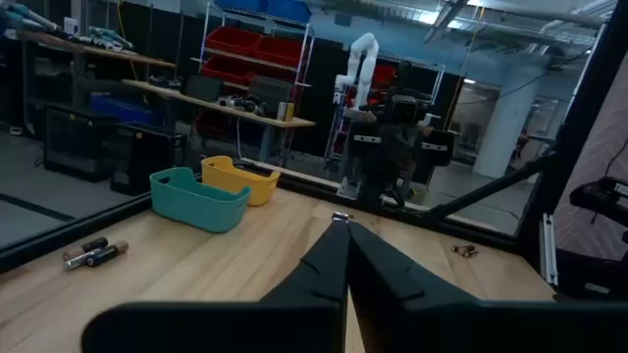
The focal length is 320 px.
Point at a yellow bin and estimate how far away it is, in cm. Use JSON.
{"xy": [228, 177], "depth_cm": 62.5}
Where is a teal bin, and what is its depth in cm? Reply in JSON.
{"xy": [188, 201], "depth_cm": 49.3}
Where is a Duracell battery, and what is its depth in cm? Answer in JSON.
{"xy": [119, 248], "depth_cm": 39.6}
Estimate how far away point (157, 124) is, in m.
3.016
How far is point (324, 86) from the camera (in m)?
3.556
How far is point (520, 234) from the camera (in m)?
0.710
